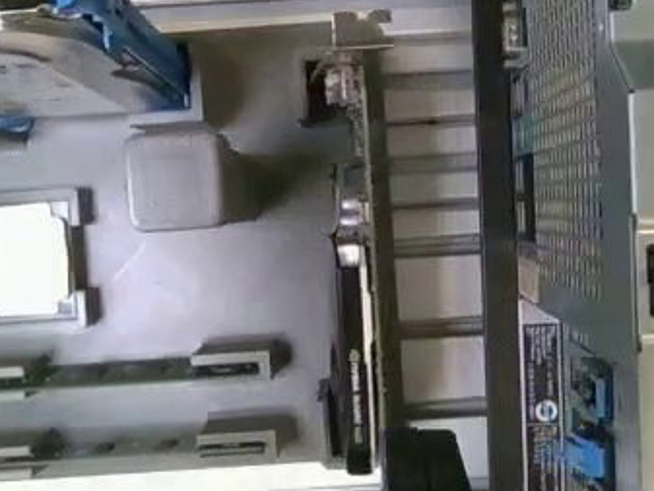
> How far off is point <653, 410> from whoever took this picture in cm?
19.7
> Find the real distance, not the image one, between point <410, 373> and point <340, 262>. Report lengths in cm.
10.6
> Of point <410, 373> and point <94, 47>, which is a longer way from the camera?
point <410, 373>
